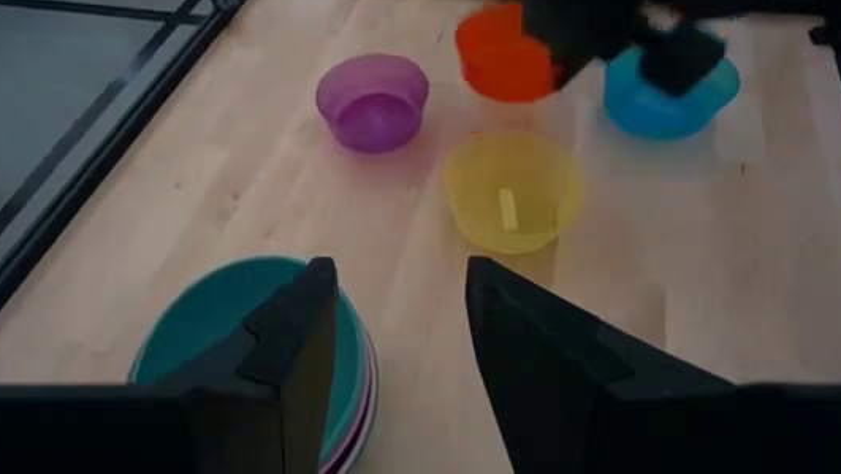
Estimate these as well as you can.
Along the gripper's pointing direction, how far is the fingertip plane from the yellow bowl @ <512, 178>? It's 37 centimetres.
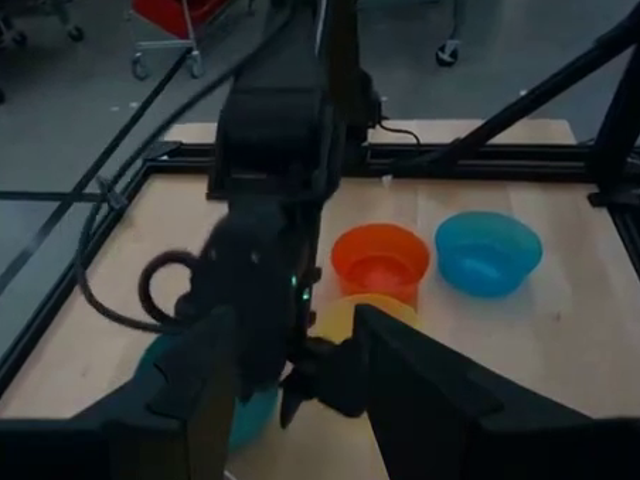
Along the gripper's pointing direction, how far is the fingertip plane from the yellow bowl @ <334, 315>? It's 36 centimetres.
